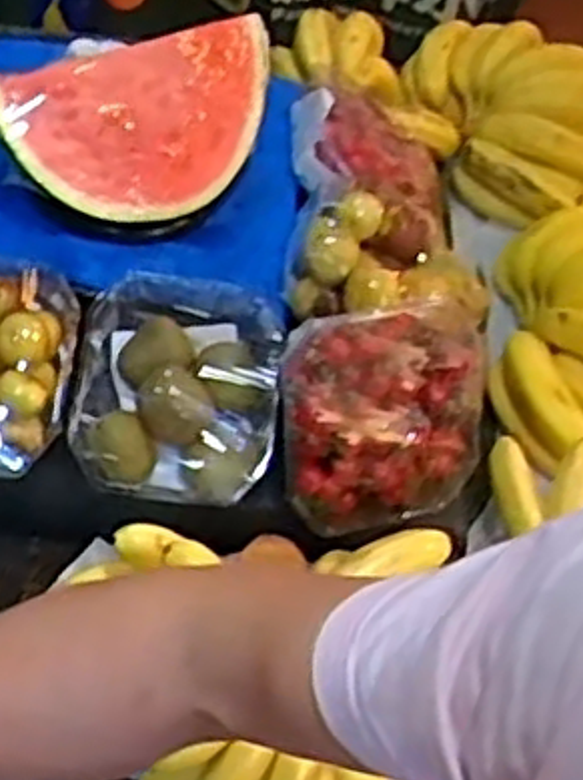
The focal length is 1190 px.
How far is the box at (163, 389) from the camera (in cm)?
83.8
